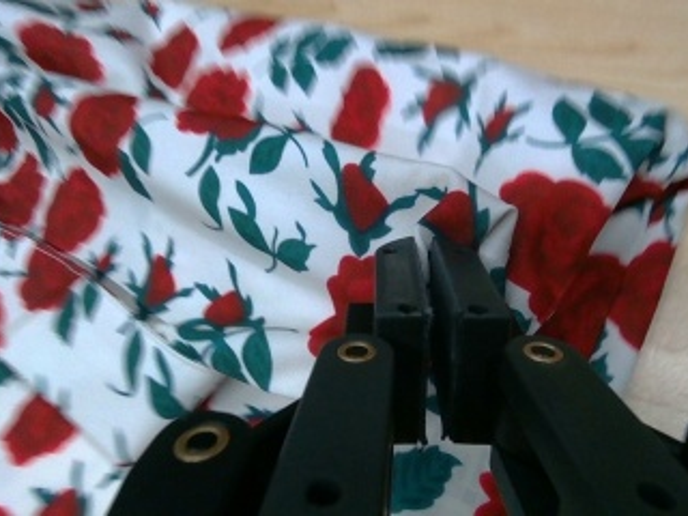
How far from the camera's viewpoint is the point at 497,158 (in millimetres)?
127

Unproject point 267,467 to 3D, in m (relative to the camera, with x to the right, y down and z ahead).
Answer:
(-0.010, 0.028, 0.064)

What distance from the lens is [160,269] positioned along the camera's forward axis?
17.1 cm

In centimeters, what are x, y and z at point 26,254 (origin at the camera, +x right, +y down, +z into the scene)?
(-12.3, -0.1, 19.0)

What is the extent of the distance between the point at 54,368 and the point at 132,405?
0.143 feet

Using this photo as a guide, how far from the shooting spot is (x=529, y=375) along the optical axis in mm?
66

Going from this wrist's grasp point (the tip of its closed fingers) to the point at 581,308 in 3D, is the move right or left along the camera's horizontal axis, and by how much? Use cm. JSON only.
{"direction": "right", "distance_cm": 3.7}

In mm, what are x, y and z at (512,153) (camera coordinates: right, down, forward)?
(45, -28, 122)

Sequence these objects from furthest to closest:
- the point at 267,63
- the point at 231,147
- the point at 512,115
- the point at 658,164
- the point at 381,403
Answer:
1. the point at 267,63
2. the point at 231,147
3. the point at 512,115
4. the point at 658,164
5. the point at 381,403

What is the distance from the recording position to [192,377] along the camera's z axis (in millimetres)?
137

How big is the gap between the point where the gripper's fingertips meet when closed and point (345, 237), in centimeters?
3.6

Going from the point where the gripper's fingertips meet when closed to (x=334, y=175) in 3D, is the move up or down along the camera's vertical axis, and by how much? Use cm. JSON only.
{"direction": "up", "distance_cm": 3.2}

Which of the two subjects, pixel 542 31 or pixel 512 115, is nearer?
pixel 512 115

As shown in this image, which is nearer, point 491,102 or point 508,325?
point 508,325

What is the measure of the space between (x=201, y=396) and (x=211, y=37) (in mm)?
159

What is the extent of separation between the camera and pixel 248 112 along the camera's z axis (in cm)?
19.1

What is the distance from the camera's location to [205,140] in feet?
0.553

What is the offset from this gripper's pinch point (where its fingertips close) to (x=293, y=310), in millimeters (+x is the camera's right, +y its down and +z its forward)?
(-31, 9, 28)

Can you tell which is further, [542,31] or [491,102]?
[542,31]

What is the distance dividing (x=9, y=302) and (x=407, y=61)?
17.4 cm

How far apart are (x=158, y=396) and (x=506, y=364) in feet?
0.345

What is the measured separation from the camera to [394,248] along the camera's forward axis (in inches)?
4.45

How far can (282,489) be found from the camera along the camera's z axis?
1.94 inches

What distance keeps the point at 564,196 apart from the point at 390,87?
0.091 metres

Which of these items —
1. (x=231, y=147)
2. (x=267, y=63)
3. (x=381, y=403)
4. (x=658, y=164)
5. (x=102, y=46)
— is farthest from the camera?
(x=102, y=46)

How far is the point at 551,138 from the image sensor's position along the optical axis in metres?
0.113

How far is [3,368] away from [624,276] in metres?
0.202
